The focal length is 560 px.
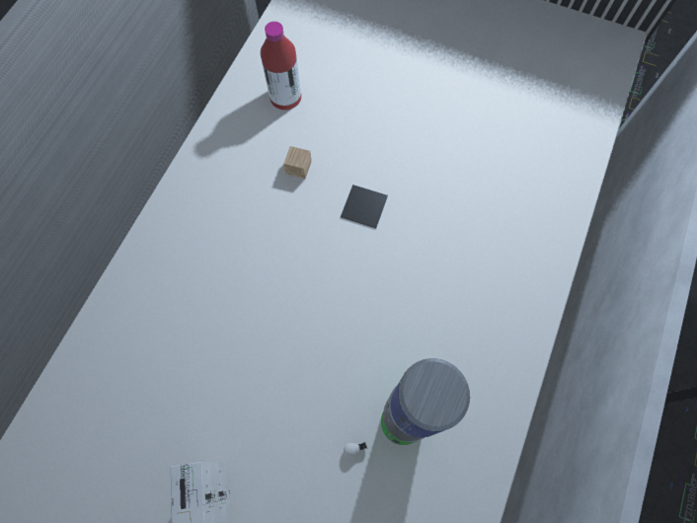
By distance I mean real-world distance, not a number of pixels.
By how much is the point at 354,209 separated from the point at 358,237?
5.1 centimetres

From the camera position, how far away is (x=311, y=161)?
101.6 cm

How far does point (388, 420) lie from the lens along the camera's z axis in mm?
678

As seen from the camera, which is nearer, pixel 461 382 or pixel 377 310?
pixel 461 382

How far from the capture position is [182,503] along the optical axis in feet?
2.23

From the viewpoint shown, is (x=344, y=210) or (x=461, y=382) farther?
(x=344, y=210)

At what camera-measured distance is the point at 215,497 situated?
74.2 centimetres

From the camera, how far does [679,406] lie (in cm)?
166.2

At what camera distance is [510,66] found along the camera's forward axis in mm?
1089

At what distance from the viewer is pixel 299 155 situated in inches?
38.59

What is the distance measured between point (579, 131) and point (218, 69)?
93.5 centimetres

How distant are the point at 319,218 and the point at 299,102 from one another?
0.24 meters

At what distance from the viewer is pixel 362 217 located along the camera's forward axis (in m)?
0.98

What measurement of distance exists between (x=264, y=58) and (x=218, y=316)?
0.44m

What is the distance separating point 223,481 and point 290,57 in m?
0.67

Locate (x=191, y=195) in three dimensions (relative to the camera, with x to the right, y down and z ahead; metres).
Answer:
(-0.279, -0.116, 0.996)

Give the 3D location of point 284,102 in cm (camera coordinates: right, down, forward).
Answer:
(-11.7, -29.4, 103.3)

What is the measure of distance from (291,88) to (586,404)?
729 millimetres

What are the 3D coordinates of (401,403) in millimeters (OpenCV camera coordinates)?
(48, 130, 519)

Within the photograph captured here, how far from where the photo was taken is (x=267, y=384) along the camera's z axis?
0.88m
